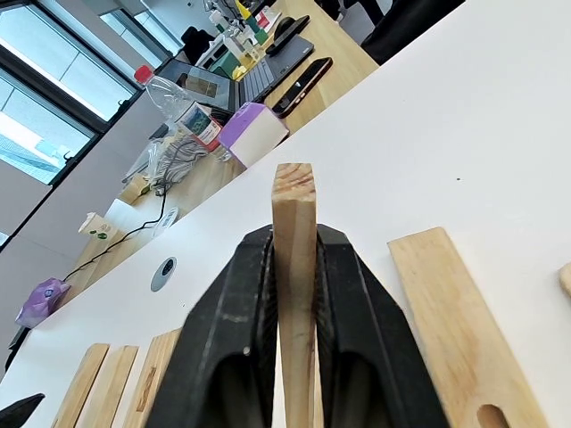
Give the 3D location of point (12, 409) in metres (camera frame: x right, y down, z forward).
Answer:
(-0.252, 0.169, 0.236)

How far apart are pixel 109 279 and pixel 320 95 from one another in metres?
0.596

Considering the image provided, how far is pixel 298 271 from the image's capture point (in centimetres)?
8.1

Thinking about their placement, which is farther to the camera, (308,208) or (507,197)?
(507,197)

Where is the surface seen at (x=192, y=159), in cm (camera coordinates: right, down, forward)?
(-28.5, -18.2, 77.7)

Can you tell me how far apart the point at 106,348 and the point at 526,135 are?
0.560 metres

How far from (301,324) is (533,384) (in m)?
0.119

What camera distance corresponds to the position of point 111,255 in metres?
0.784

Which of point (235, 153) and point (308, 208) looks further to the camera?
point (235, 153)

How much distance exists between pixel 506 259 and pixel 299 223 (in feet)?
0.483

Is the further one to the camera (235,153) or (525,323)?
(235,153)

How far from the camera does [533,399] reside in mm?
112

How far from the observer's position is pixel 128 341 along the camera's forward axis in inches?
15.37

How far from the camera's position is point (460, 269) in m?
0.160

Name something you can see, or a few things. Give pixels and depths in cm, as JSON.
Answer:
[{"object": "wooden crossbar", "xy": [294, 223], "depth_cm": 7.5}]

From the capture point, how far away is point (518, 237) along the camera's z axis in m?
0.158

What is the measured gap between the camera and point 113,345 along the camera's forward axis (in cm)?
41.3

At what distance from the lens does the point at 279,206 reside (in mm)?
74
